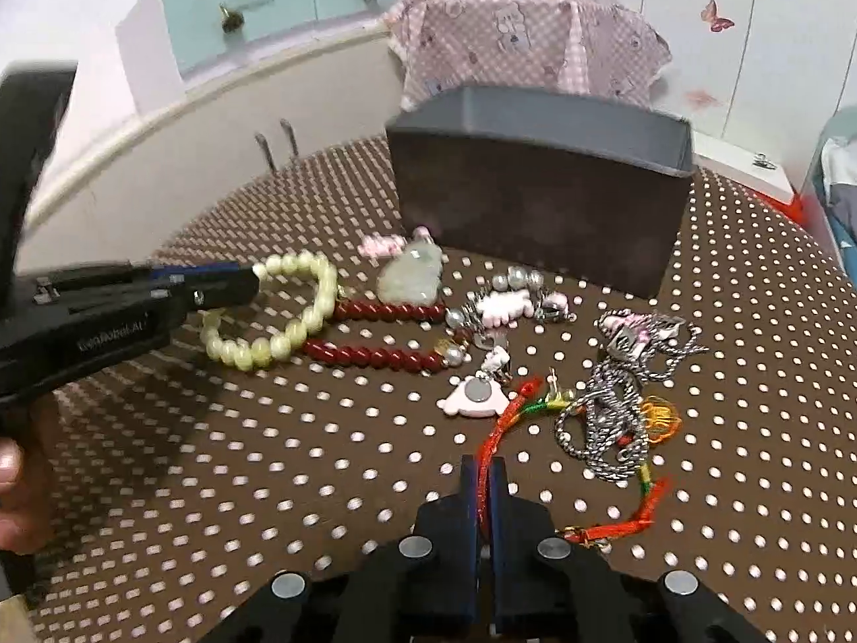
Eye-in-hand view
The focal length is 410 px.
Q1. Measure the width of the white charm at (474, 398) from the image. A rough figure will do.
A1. Close to 2 cm.

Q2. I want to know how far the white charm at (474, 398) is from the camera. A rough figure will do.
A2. Estimated at 15 cm.

